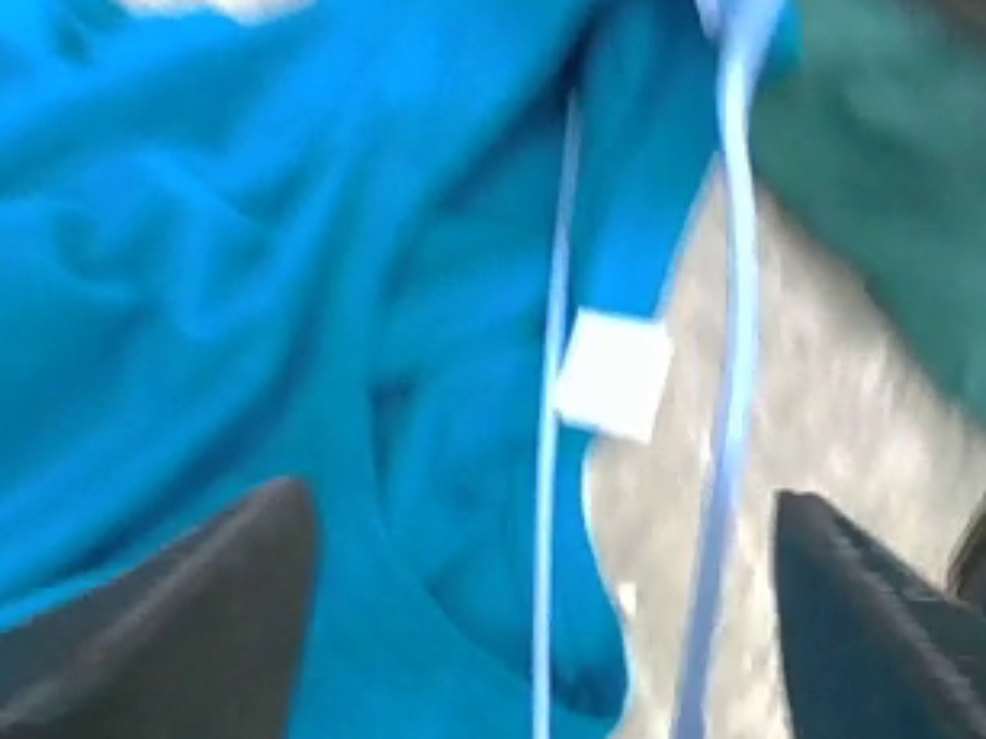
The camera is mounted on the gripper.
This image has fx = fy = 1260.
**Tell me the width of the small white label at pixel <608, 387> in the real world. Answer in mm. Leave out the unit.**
27

